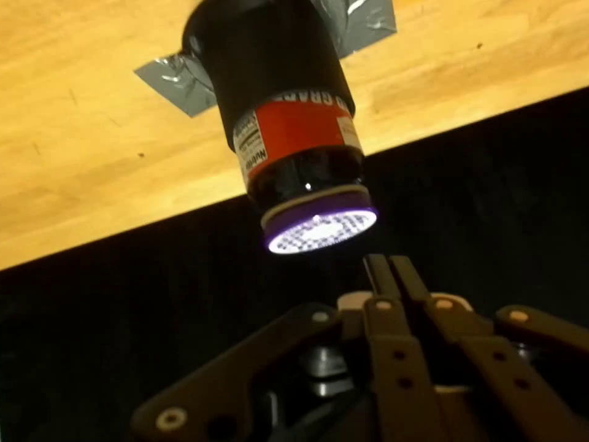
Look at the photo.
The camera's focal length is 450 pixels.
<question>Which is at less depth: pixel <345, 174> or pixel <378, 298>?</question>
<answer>pixel <378, 298></answer>
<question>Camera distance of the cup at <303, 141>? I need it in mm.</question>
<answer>Somewhere near 237mm.</answer>
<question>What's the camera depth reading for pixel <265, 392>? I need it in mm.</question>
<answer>101mm, roughly.</answer>
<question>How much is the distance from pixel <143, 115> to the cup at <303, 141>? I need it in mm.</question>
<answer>It comes to 163mm.</answer>
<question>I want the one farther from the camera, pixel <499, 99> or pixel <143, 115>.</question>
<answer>Farther: pixel <499, 99></answer>
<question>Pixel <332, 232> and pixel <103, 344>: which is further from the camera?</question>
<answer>The more distant is pixel <103, 344>.</answer>
